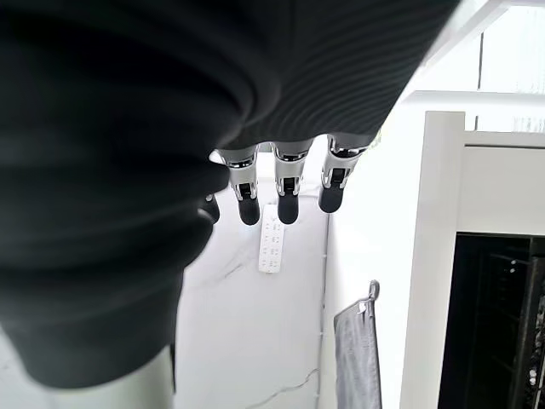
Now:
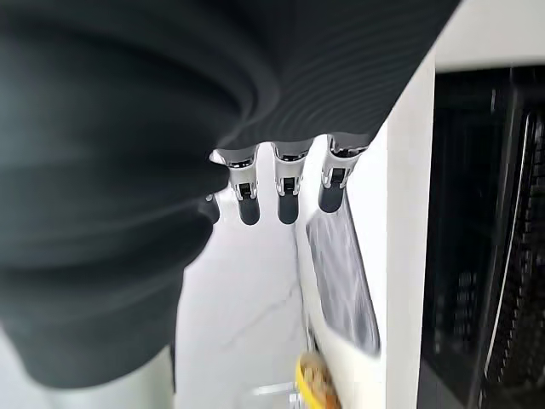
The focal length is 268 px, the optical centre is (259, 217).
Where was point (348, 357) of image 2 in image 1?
out of view
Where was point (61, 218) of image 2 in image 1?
on the gripper
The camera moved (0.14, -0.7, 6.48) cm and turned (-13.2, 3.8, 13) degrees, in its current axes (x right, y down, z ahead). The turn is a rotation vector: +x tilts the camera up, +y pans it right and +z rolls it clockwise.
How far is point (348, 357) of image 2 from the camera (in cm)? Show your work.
Match in image 1: out of view, so can't triangulate
Estimated depth: about 49.5 cm
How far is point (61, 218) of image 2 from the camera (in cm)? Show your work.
Match in image 1: it moves with the camera, so can't triangulate
Estimated depth: about 4.8 cm
